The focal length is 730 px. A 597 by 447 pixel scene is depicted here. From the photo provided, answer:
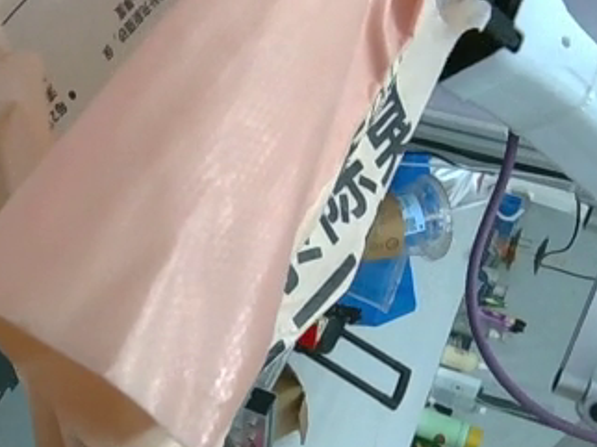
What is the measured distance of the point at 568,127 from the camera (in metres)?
0.468

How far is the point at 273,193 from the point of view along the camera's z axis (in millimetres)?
101

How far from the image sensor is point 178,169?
91 millimetres

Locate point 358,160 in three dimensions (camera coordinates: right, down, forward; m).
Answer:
(0.014, -0.015, 0.184)

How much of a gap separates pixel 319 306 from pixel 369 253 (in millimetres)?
665

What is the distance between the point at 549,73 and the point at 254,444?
0.510 meters

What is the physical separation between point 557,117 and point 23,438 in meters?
0.353

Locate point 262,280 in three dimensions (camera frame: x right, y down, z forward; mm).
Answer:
(-5, 8, 98)

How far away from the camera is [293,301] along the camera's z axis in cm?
16.2

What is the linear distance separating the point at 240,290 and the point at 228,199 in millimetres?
12

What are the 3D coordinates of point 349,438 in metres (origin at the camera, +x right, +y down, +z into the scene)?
(0.165, 0.696, 2.343)

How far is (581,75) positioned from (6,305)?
1.407ft

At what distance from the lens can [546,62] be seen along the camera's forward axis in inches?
17.15

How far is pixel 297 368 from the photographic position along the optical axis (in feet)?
7.698

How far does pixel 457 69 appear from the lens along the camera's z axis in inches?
17.35

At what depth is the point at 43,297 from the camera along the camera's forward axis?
0.079 meters

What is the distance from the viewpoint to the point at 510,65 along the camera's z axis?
429 mm
